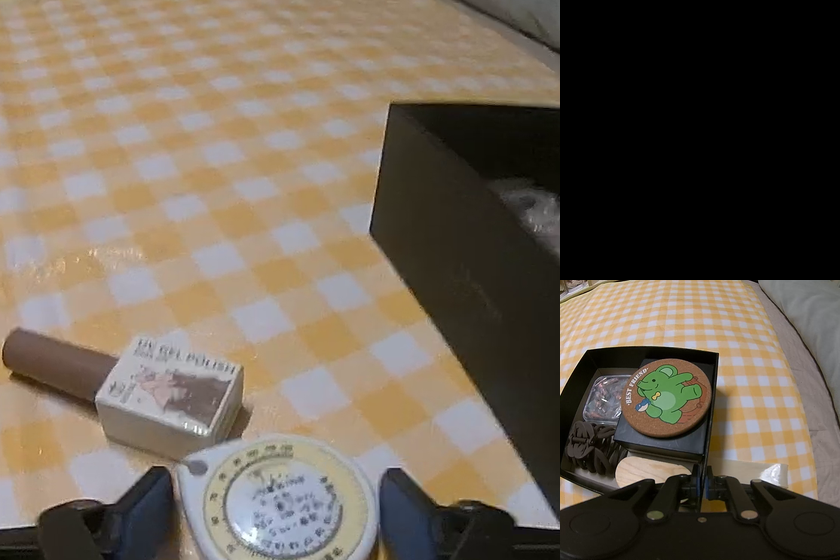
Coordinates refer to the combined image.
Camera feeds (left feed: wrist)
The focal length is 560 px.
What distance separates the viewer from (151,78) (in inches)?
14.34

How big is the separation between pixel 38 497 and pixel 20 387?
4.5 centimetres

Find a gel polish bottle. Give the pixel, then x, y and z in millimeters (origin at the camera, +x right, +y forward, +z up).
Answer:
(144, 391), at (-41, 164, -33)

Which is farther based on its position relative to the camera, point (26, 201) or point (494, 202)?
point (26, 201)

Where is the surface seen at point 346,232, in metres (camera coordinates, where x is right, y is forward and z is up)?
(0.031, 0.263, 0.022)

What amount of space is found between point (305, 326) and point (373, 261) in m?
0.053

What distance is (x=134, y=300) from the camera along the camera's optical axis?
0.218 meters

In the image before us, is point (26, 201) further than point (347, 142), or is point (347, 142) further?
point (347, 142)

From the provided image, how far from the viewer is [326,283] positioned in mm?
236

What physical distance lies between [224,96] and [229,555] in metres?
0.293

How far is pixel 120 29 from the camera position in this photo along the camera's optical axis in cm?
42.9

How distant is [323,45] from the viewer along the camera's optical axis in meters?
0.434

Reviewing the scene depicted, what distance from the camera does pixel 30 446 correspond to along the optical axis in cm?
16.3

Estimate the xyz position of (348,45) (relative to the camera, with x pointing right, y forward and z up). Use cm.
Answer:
(5.7, 44.0, 19.7)

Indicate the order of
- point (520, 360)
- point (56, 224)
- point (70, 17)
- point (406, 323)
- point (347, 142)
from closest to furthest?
point (520, 360), point (406, 323), point (56, 224), point (347, 142), point (70, 17)

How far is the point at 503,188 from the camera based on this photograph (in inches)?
10.64

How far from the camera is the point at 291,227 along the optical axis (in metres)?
0.261

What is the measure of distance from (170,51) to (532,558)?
40.7 centimetres

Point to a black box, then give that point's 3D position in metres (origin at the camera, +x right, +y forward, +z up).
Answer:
(512,282), at (0.074, 0.169, 0.001)
